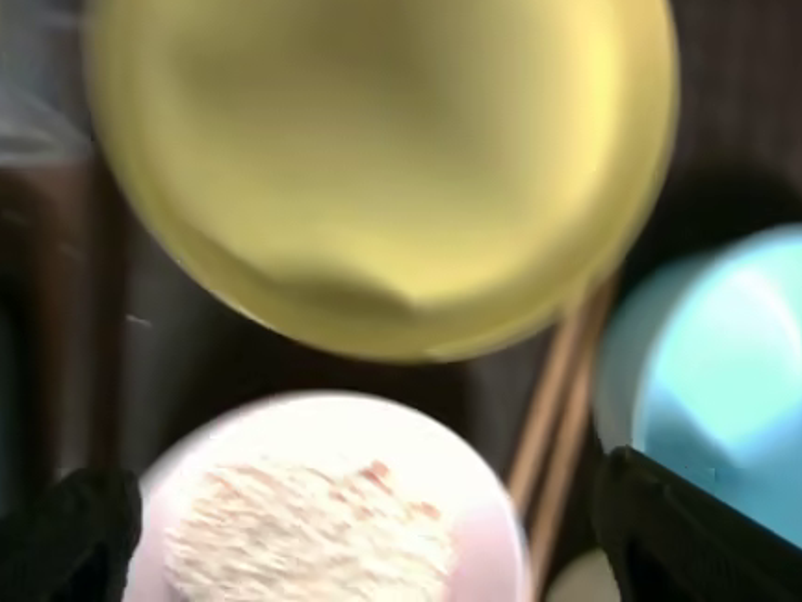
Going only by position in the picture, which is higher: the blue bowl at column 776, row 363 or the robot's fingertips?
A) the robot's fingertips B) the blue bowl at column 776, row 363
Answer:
B)
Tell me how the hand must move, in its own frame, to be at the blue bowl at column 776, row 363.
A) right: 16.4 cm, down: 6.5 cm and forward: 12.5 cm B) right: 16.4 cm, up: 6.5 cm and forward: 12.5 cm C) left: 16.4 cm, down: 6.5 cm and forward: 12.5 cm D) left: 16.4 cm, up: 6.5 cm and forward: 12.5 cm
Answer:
A)
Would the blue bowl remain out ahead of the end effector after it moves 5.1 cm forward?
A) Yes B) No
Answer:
A)
